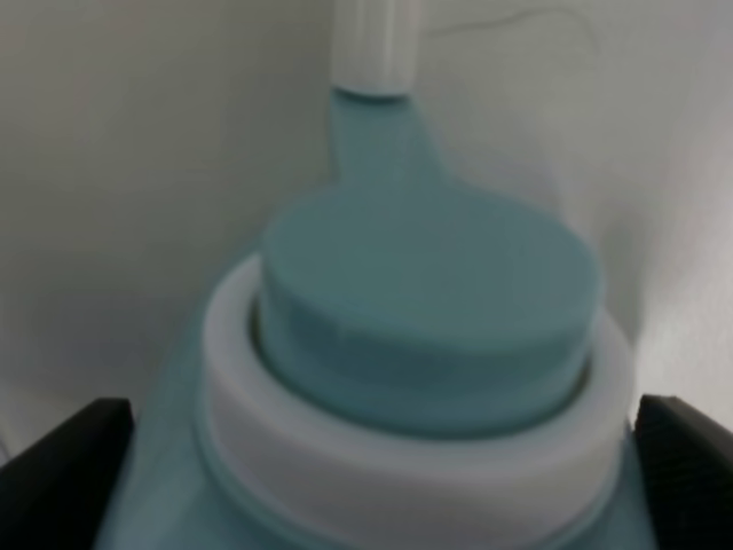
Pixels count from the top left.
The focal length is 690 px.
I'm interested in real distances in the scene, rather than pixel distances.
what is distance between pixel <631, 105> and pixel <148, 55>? I get 2.9 inches.
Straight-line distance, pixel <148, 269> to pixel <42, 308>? I get 0.9 inches.
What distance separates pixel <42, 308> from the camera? Maybe 5.2 inches.
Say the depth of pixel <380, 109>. Depth: 4.4 inches.
